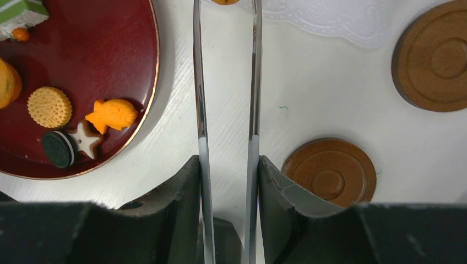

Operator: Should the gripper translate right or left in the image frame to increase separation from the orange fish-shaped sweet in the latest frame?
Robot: Right
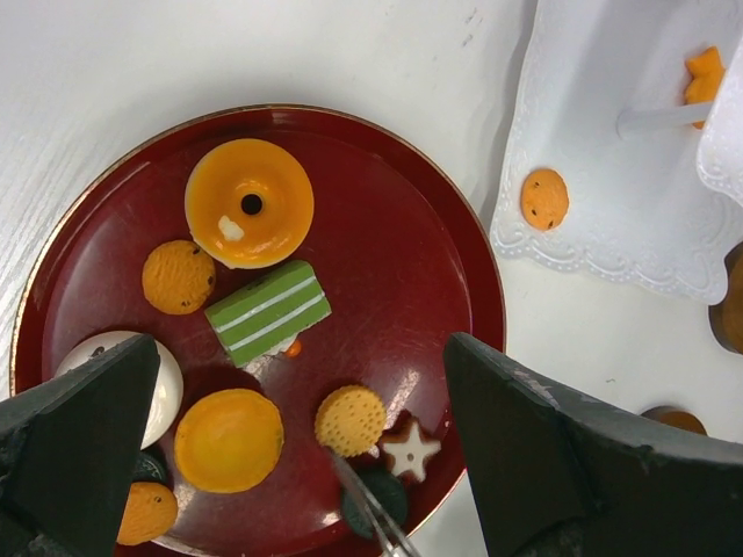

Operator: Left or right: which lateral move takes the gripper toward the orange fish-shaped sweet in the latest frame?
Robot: Right
